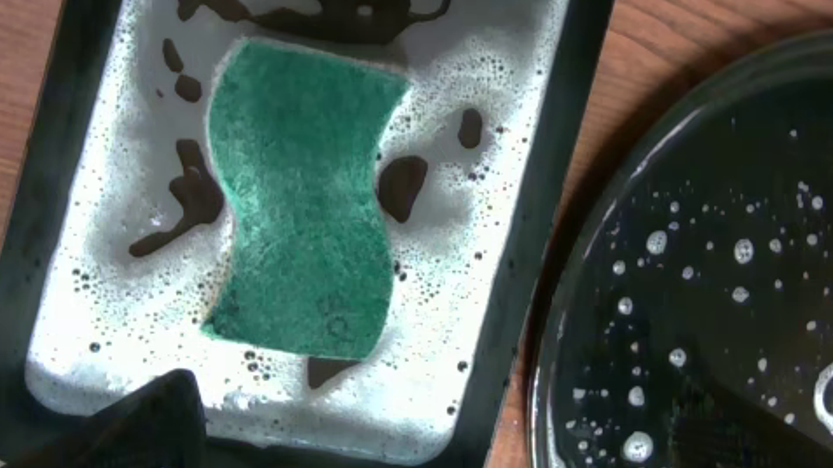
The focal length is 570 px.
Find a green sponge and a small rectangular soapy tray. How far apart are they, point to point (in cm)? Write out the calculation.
Green sponge: pixel (304, 201), depth ≈ 21.7 cm
Small rectangular soapy tray: pixel (35, 325), depth ≈ 21.1 cm
Offset in the image plane ≈ 11.1 cm
Depth offset = 21.7 - 21.1 = 0.6 cm
Straight-line distance = sqrt(offset in the image plane^2 + depth offset^2) = sqrt(11.1^2 + 0.6^2) = 11.1 cm
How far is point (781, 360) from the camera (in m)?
0.301
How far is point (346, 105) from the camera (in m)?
0.217
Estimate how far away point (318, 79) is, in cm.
21.3
